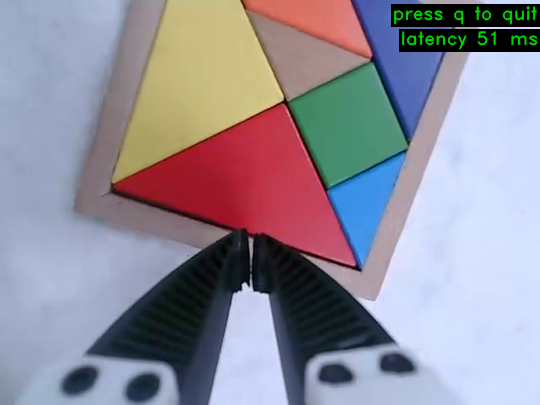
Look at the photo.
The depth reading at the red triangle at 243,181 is 15.0 cm.
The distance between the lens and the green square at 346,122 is 15.0 cm.
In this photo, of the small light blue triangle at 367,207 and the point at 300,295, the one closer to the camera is the point at 300,295.
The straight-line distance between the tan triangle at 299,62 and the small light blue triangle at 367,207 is 6.2 cm.
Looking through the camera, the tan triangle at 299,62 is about 14.7 cm away.
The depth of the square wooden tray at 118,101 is 14.4 cm.
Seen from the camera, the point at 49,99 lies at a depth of 14.8 cm.
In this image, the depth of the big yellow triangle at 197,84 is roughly 14.5 cm.
